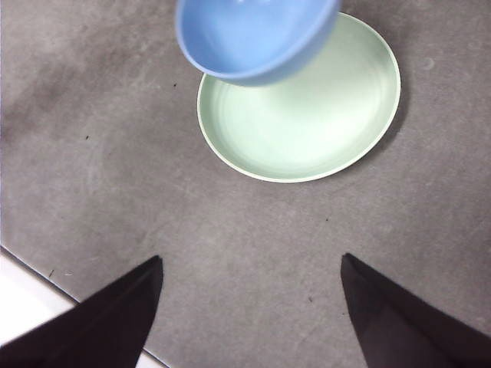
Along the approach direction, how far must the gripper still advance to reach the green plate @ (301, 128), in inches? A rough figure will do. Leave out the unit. 10
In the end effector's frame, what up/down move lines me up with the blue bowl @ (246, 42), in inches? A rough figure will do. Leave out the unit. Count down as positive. -3
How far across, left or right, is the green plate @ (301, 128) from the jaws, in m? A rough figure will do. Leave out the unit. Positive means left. -0.05
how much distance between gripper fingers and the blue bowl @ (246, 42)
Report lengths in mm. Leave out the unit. 247
